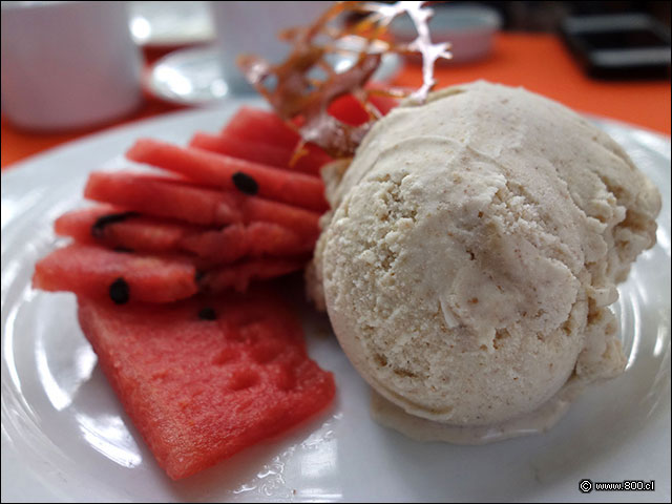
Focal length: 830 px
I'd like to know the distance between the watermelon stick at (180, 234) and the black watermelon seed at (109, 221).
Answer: About 1.9 cm.
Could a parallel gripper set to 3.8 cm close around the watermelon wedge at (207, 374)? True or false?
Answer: false
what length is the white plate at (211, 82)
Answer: Probably 11.6 cm.
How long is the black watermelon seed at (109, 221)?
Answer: It's about 1.2 cm long.
